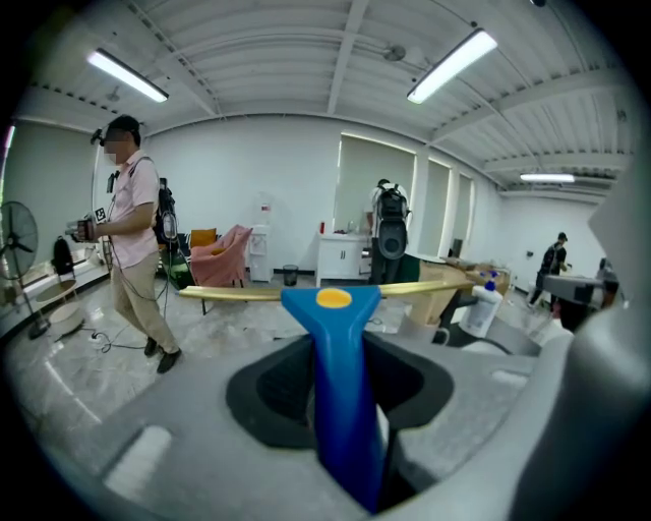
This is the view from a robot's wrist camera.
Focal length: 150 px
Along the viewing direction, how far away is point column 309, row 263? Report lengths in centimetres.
260.5 cm
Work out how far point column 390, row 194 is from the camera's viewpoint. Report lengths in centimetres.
160.6 cm
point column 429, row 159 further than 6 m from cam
Nope
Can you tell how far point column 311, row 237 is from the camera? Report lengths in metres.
2.508 m
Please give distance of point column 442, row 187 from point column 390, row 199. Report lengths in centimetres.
224.2 cm
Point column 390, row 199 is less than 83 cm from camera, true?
Nope
